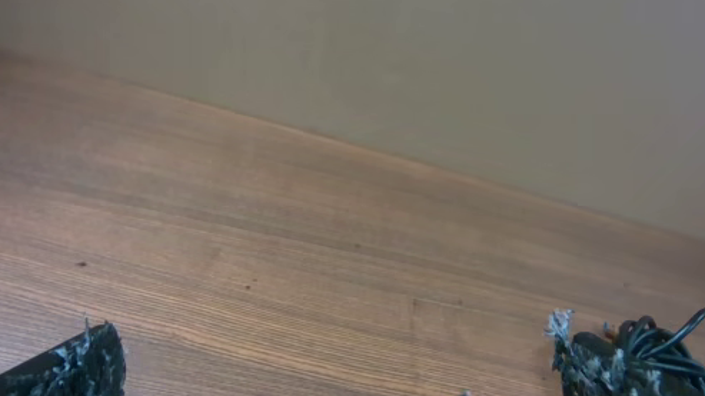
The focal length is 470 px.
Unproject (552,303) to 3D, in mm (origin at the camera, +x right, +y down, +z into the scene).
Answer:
(188, 99, 438)

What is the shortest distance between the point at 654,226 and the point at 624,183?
0.09 m

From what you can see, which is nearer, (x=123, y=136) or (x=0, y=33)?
(x=123, y=136)

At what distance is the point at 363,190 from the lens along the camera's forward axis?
526 mm

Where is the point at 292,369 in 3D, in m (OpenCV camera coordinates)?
(-0.039, 0.110, 0.298)

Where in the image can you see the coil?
(685, 345)

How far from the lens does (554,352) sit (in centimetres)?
38.0

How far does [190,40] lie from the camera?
578 millimetres

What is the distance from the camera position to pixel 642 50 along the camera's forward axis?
0.55 metres

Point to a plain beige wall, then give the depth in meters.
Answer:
[464,46], 0.563 meters

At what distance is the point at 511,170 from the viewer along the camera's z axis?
2.104 ft

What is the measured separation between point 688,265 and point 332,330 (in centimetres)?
51.7

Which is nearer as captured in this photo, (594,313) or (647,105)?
(594,313)

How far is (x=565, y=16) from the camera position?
53.8cm

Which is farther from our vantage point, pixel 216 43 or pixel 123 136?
pixel 216 43

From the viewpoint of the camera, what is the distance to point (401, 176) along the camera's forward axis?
1.921ft

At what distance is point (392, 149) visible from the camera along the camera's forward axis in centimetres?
63.6

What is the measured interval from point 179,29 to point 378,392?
1.609 feet

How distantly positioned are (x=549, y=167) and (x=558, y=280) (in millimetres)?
212
